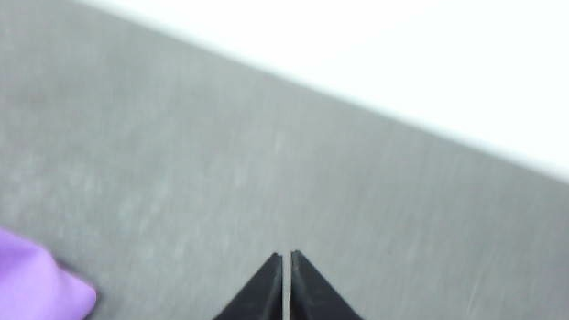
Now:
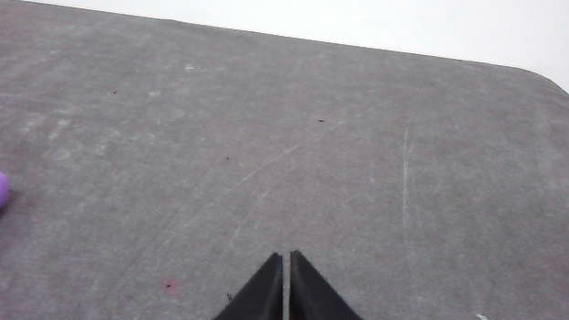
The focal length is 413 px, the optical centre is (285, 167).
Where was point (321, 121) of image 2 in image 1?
[389, 248]
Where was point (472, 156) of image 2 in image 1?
out of view
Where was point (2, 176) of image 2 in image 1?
[94, 290]
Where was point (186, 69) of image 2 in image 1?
[275, 148]
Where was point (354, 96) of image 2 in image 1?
[432, 216]
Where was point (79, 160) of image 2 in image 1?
[159, 262]
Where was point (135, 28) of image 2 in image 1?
[239, 82]
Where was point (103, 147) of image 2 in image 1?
[183, 247]
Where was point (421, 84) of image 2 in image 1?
[509, 210]
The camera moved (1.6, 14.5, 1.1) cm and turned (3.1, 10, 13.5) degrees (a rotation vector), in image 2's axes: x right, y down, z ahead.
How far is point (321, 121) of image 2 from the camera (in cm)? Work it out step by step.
Same point in image 1: (389, 248)
Lens distortion: small
Corrected for the turn = (389, 248) rotated by (-3.1, -10, -13.5) degrees = (334, 251)
Disparity in y = 251 - 121 = 130 px
Pixels from centre = 251 - 167 = 84 px
Depth = (focal length * move down - pixels from centre * move ahead) / disparity = (413 * 14.5 - 84 * 1.1) / 130 = (5988.5 - 92.4) / 130 = 5896.1 / 130 = 45.4 cm
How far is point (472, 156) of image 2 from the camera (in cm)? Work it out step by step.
Same point in image 1: out of view, so can't triangulate
Estimated depth: about 42.8 cm
